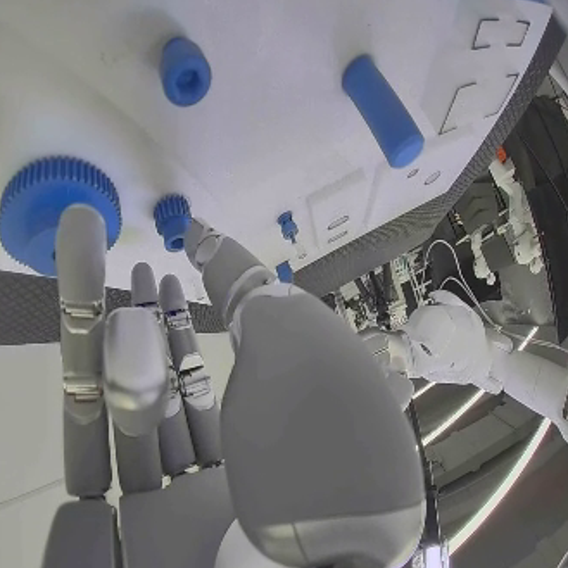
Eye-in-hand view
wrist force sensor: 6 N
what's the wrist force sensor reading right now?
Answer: 6 N
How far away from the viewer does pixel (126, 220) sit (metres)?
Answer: ~0.11 m
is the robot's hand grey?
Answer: yes, it's grey
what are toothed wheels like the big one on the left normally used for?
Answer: passing on turning motion in a machine
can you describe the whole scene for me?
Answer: a grey robotic hand is reaching toward a white board with several blue parts on it, including toothed pieces and a rod. on the right there's a cluttered background with white robot-like equipment, cables and bright strips of light.
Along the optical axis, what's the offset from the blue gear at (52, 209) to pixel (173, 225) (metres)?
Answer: ~0.05 m
